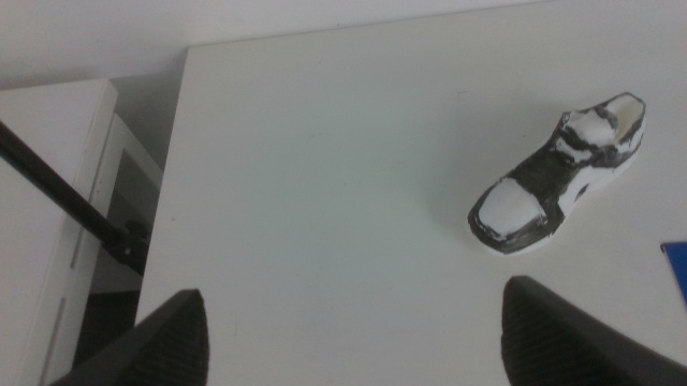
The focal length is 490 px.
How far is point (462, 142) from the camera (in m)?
0.444
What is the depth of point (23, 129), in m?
0.532
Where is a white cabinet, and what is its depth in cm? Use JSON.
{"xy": [30, 236], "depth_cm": 44.0}
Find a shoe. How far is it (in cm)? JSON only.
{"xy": [558, 171], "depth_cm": 34.8}
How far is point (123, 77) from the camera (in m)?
0.601
